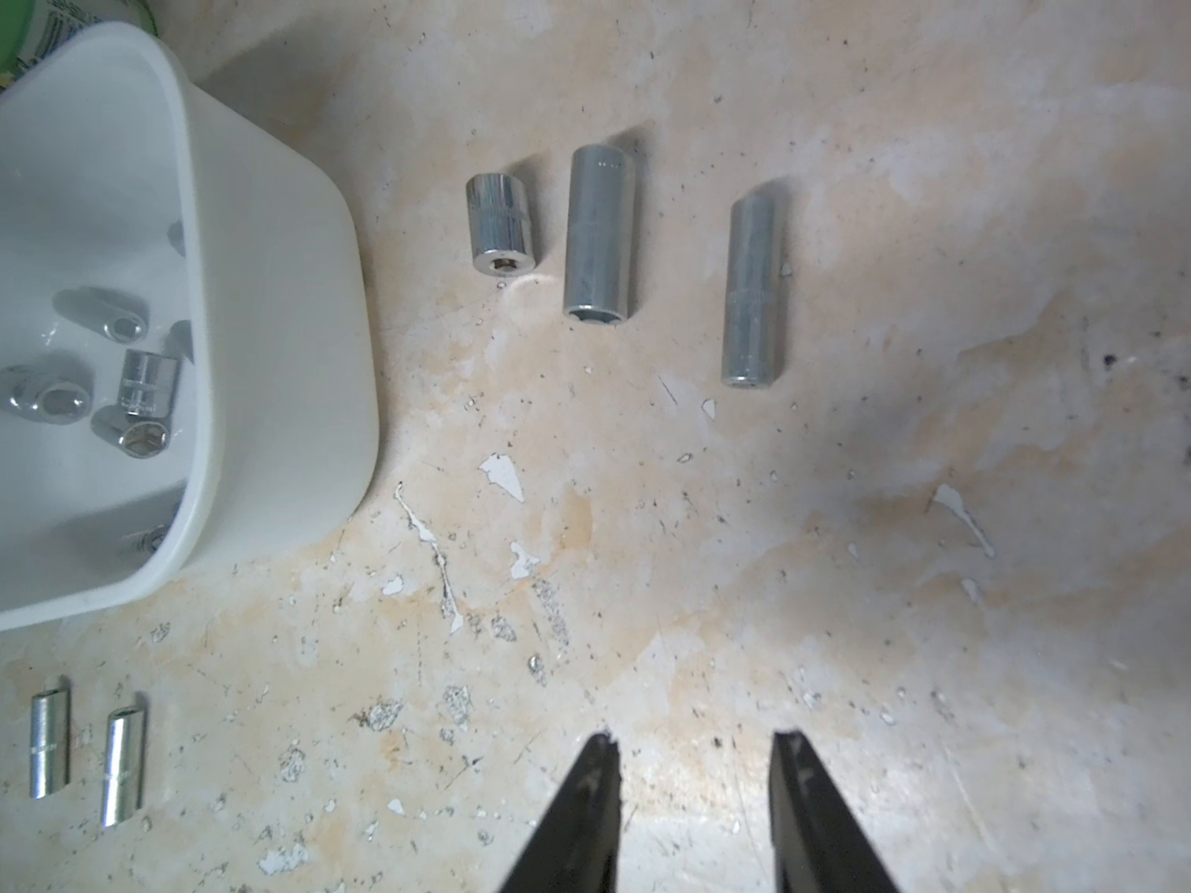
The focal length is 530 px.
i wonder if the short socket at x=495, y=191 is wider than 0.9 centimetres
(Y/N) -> Y
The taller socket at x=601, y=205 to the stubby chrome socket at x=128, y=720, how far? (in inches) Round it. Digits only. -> 12
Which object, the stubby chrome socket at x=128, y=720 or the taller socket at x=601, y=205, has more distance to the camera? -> stubby chrome socket
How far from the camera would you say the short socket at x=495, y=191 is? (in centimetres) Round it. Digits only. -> 17
